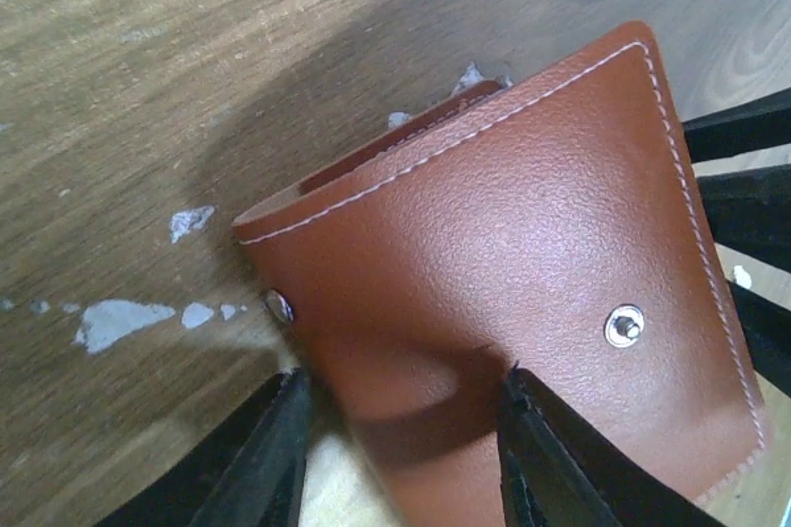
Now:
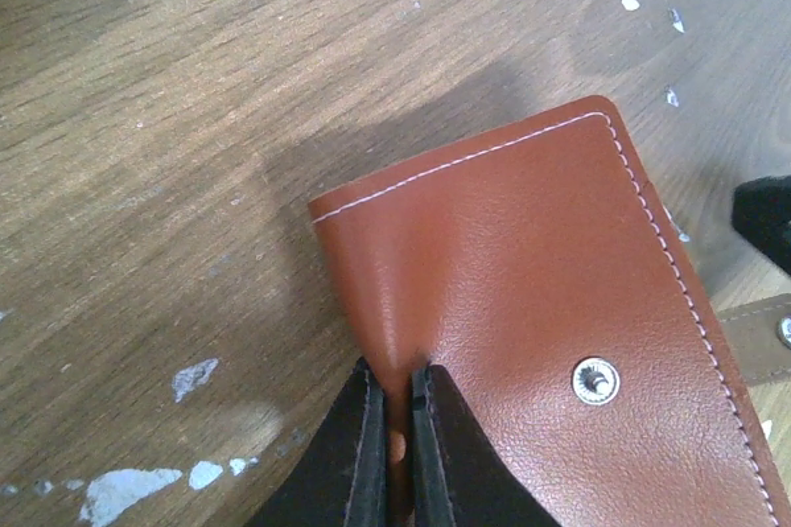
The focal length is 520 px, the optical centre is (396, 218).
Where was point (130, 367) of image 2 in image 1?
[128, 202]
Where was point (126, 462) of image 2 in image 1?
[121, 294]
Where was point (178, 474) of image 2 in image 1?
[172, 312]
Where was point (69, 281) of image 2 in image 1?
[69, 106]
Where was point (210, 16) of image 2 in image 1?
out of view
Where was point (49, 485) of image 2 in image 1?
[45, 305]
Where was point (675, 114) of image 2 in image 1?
hidden
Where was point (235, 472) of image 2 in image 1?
[226, 317]
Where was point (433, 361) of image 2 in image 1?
moved
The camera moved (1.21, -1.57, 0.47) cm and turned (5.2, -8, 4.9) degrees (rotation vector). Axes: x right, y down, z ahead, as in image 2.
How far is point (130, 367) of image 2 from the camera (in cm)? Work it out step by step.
Same point in image 1: (128, 202)
Lens distortion: small
Without the rotation = (128, 202) rotated by (-5.2, 8, -4.9) degrees = (215, 268)
Parallax in y = 268 − 367 = -99 px
Pixels from centre = 268 − 218 = 50 px
Depth = (focal length × move down − pixels from centre × move ahead) ÷ parallax = (520 × (-1.57) − 50 × 0.47) ÷ (-99) = (-816.4 − 23.5) ÷ (-99) = -839.9 ÷ (-99) = 8.5 cm
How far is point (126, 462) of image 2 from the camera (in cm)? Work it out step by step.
Same point in image 1: (121, 294)
Lens distortion: small
Without the rotation = (121, 294) rotated by (-5.2, 8, -4.9) degrees = (213, 356)
Parallax in y = 356 − 462 = -106 px
Pixels from centre = 356 − 218 = 138 px
Depth = (focal length × move down − pixels from centre × move ahead) ÷ parallax = (520 × (-1.57) − 138 × 0.47) ÷ (-106) = (-816.4 − 64.86) ÷ (-106) = -881.26 ÷ (-106) = 8.3 cm
